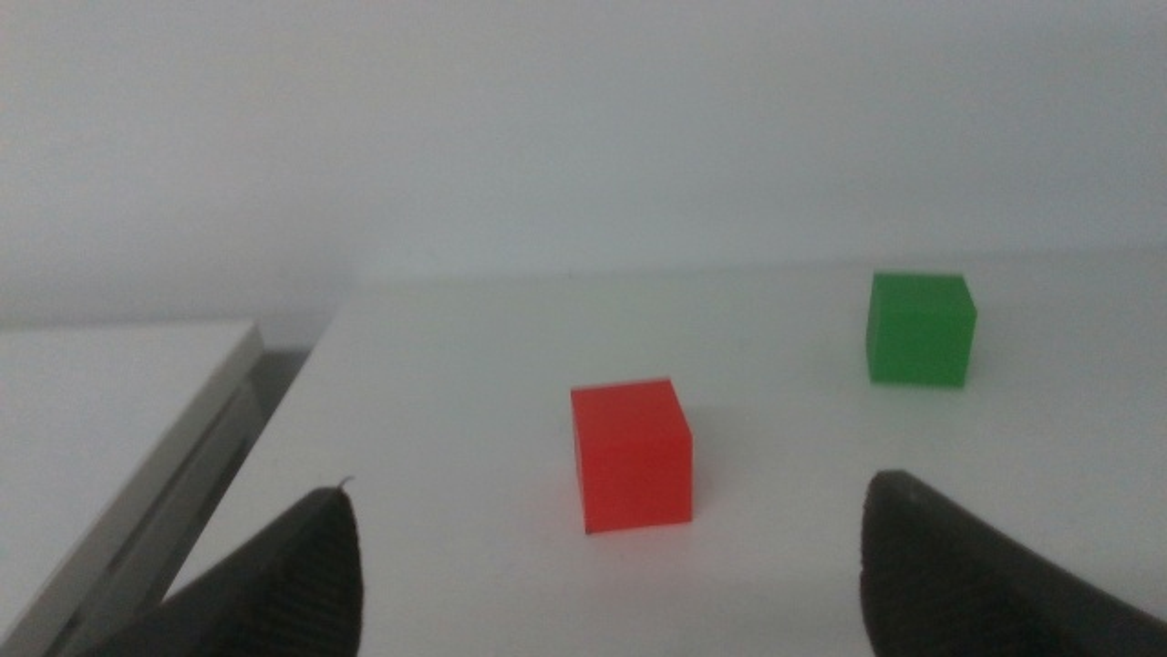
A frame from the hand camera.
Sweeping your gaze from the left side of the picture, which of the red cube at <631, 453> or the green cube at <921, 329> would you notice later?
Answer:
the green cube
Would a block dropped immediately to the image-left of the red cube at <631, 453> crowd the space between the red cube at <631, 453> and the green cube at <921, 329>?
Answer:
no
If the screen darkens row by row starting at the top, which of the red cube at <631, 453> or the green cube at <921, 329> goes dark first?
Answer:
the green cube
